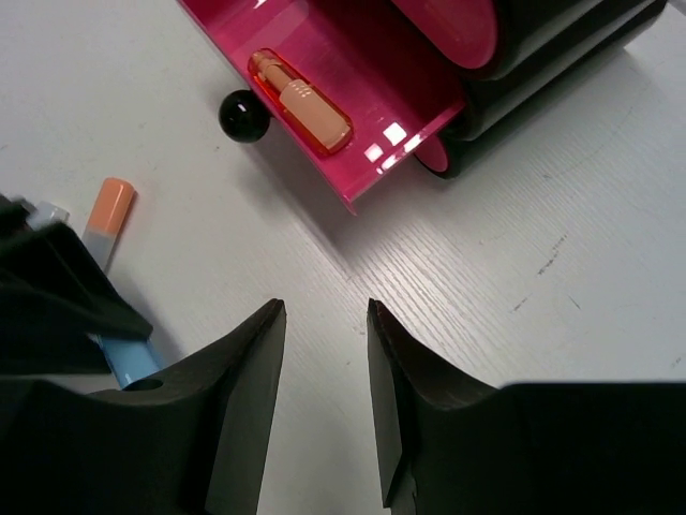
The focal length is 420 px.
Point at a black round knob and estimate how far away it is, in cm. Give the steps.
Position in the image: (243, 115)
Endpoints: (226, 99), (262, 135)
Span in pixels = sqrt((262 - 226)^2 + (135 - 99)^2) = 51 px
True span ≈ 2.9 cm
Distance = focal length * true span / span in pixels = 420 * 2.9 / 51 = 23.9 cm
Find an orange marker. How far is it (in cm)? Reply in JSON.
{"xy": [115, 197], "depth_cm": 32.0}
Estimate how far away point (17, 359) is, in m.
0.199
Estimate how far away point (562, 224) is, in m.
0.308
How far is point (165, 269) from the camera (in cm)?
32.3
